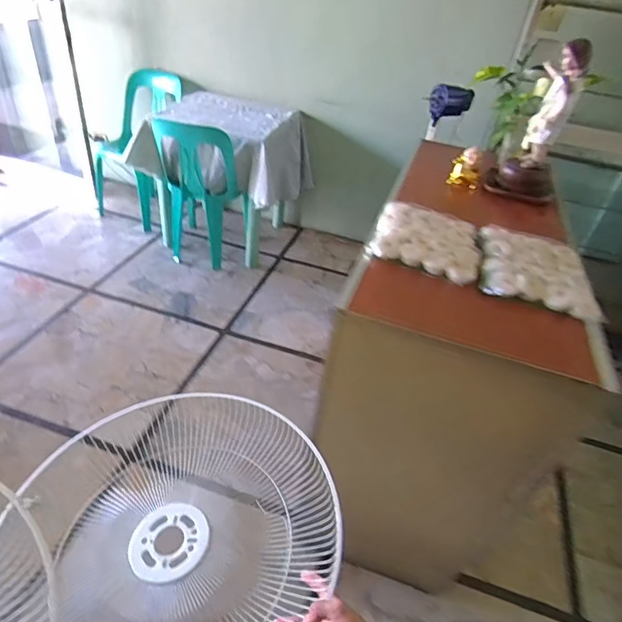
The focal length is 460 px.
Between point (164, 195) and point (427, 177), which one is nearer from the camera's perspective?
point (427, 177)

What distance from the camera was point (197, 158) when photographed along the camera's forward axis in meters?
2.12

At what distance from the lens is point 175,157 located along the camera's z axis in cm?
215.8

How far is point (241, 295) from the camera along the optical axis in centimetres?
224.4

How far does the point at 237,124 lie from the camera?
2.25 m

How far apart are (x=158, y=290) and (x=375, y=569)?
1.58 metres

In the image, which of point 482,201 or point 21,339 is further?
point 21,339

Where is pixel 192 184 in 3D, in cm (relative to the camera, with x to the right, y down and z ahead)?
(-56.8, -60.5, 222.4)

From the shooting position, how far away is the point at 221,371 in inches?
72.87

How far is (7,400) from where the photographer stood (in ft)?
5.36

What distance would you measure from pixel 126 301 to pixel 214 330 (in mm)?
441

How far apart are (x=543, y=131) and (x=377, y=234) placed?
604 mm

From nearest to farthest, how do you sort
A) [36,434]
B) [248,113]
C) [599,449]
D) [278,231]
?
1. [36,434]
2. [599,449]
3. [248,113]
4. [278,231]

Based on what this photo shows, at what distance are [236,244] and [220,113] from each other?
0.69 meters

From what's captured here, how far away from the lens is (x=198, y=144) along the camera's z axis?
6.797ft

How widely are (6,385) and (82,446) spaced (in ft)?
1.96

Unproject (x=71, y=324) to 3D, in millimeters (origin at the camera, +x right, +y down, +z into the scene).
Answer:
(-1043, 58, 1996)

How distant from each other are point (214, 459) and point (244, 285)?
60.31 inches

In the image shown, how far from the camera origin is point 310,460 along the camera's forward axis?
73.9 centimetres

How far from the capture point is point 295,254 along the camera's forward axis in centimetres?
268.5

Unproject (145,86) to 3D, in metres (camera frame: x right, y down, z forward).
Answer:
(-0.901, -1.225, 2.534)

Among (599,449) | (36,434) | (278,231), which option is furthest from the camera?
(278,231)

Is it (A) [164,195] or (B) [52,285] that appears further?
(A) [164,195]
